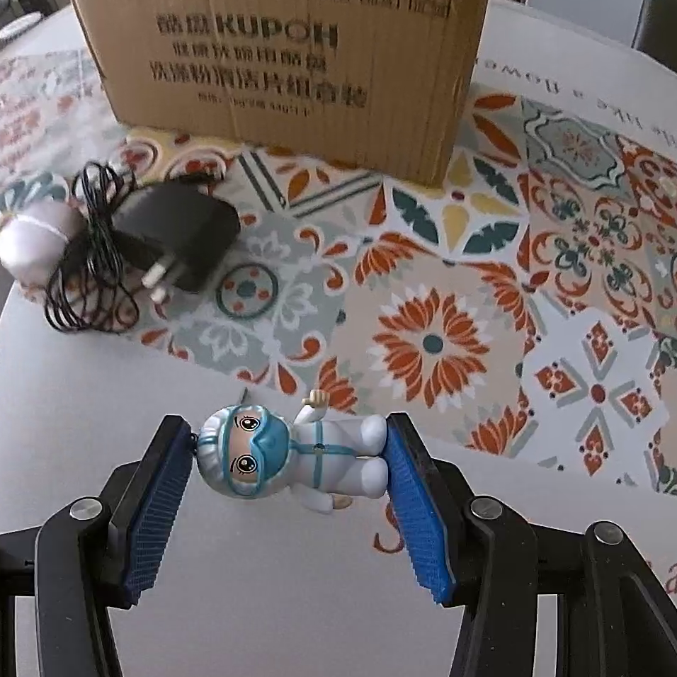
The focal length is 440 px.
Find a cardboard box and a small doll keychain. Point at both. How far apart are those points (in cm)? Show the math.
Cardboard box: pixel (304, 20), depth ≈ 16.9 cm
Small doll keychain: pixel (248, 454), depth ≈ 10.0 cm
Gap across the image ≈ 17.0 cm
Depth gap = 16.9 - 10.0 = 6.9 cm
Distance = √(gap across the image² + depth gap²) = √(17.0² + 6.9²) = 18.3 cm
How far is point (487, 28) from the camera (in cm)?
36.2
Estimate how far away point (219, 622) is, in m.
0.14
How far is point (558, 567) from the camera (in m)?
0.06
